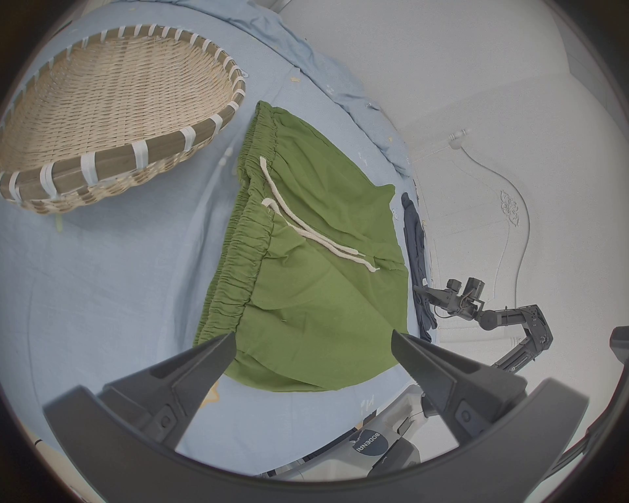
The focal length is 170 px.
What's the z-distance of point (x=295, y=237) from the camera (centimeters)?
I'd estimate 16.9 centimeters.

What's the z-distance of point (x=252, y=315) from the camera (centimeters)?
I'd estimate 13.6 centimeters.

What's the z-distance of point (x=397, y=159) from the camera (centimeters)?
I'd estimate 73.4 centimeters.

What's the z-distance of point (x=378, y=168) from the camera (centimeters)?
I'd estimate 57.5 centimeters.

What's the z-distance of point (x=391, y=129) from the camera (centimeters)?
I'd estimate 70.2 centimeters.

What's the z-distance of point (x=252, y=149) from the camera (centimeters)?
I'd estimate 17.1 centimeters.

